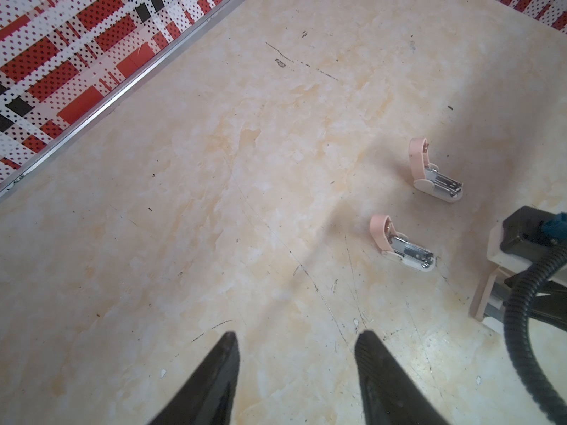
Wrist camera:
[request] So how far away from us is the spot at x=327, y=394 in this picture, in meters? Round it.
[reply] The camera is 0.26 m from the spot at x=327, y=394.
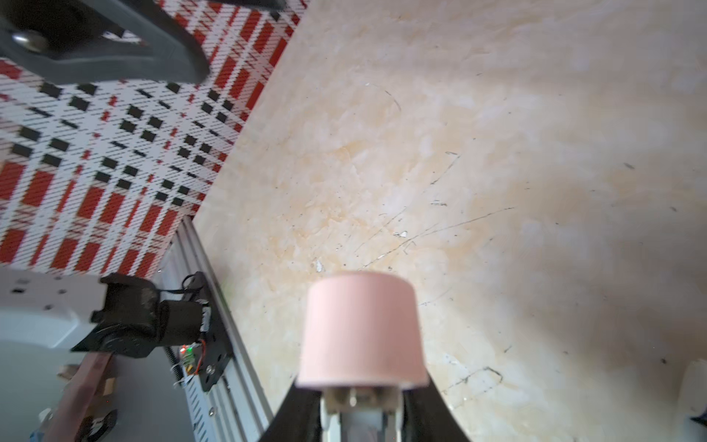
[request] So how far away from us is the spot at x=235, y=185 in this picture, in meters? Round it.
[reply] The camera is 0.51 m from the spot at x=235, y=185.
